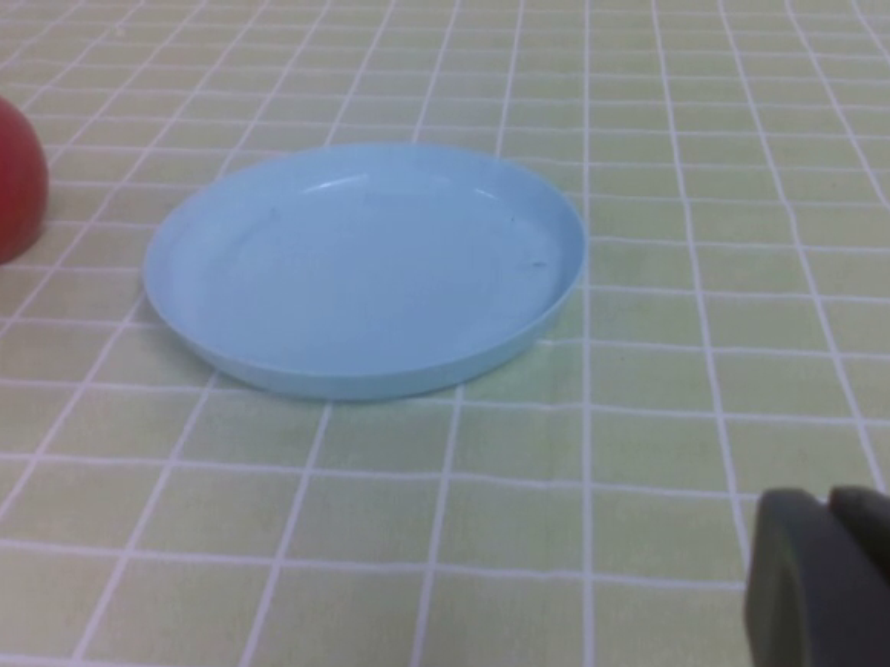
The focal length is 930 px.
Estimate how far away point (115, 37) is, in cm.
67.6
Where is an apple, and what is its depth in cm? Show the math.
Location: (13, 175)
Endpoints: (18, 111), (18, 256)
Apparent span = 256 − 111 = 145 px
Actual span ≈ 6.8 cm
Distance = focal length × actual span / apparent span = 930 × 6.8 / 145 = 43.6 cm
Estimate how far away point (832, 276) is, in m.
0.42
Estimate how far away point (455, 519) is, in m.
0.31
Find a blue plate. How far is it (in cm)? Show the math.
Location: (362, 269)
Endpoints: (145, 283), (582, 261)
Apparent span = √((582 − 145)² + (283 − 261)²) = 438 px
Actual span ≈ 18.9 cm
Distance = focal length × actual span / apparent span = 930 × 18.9 / 438 = 40.1 cm
